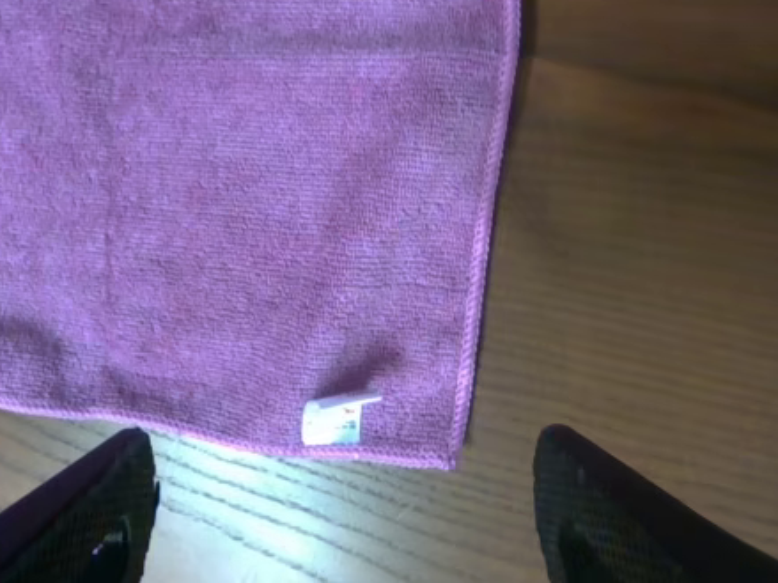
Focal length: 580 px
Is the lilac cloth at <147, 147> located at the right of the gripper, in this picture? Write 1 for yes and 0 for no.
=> 0
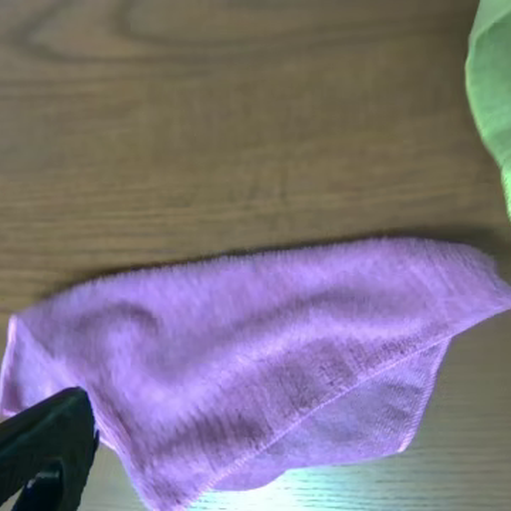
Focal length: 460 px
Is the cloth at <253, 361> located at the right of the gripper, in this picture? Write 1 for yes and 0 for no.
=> 0
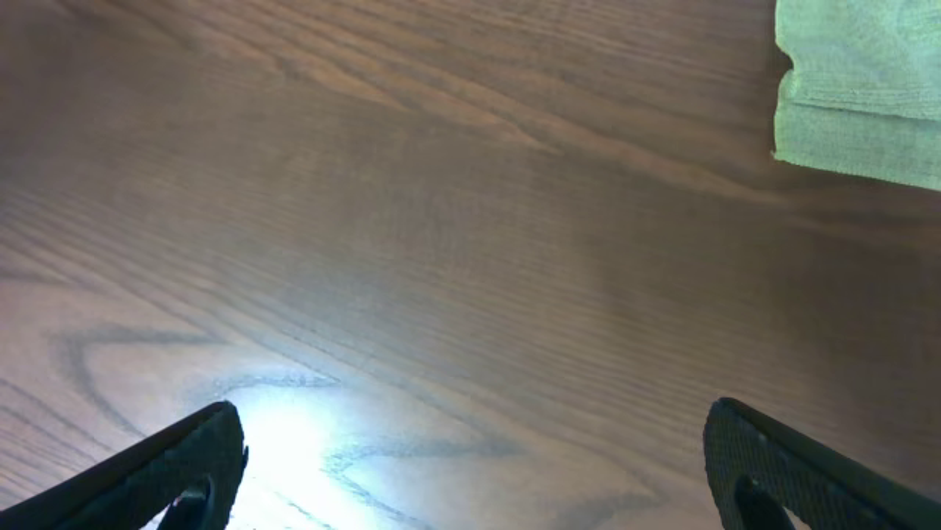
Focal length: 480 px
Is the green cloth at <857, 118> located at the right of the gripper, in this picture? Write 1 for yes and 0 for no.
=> 1
